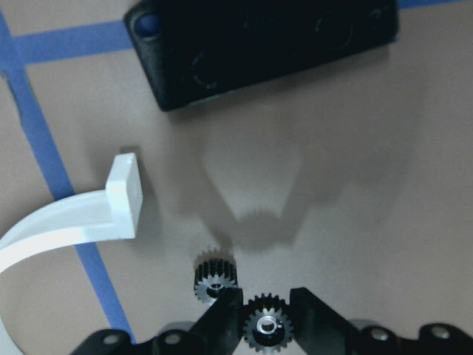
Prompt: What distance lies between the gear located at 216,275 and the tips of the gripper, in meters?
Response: Distance is 0.026 meters.

